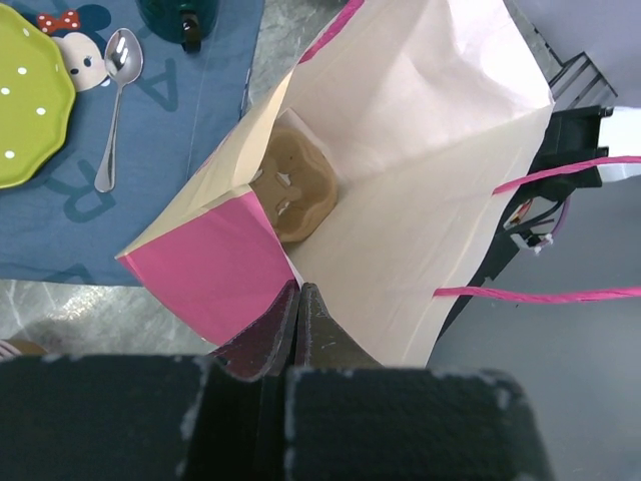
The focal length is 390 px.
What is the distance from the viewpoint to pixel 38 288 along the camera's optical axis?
0.365 metres

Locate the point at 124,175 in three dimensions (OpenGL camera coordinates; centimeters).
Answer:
(-19.9, 6.9, -39.8)

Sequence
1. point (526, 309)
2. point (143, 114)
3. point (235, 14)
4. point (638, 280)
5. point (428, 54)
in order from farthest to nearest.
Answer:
point (638, 280) → point (526, 309) → point (235, 14) → point (143, 114) → point (428, 54)

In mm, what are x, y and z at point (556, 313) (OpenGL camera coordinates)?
(332, -98, -544)

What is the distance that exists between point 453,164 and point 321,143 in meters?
0.154

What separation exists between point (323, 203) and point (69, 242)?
0.816 ft

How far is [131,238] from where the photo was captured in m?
0.393

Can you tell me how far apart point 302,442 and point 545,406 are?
608 millimetres

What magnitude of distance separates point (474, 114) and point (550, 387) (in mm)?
421

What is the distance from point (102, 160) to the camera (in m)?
0.394

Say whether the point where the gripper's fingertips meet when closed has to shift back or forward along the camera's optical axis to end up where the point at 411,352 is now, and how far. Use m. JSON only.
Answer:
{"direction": "forward", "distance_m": 0.038}

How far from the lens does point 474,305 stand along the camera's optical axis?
1.656 ft

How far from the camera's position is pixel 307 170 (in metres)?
0.389

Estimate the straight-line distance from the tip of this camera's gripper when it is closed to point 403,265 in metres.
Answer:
0.112

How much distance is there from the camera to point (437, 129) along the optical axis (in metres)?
0.311

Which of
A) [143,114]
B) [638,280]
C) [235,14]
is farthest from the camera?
[638,280]

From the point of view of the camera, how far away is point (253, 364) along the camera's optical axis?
7.3 cm

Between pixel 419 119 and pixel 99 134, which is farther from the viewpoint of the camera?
pixel 99 134

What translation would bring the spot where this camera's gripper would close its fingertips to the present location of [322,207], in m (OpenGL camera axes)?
(0.009, 0.053, -0.244)

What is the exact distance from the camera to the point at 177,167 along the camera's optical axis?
41.4 cm

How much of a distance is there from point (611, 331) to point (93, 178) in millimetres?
706

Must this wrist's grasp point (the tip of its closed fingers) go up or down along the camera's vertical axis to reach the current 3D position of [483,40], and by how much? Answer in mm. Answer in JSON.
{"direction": "up", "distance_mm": 150}

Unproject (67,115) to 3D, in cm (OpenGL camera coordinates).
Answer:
(-24.2, 12.3, -37.3)

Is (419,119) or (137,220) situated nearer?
(419,119)

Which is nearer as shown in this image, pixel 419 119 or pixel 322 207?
pixel 419 119

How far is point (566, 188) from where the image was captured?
423 millimetres

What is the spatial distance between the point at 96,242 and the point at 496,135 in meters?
0.369
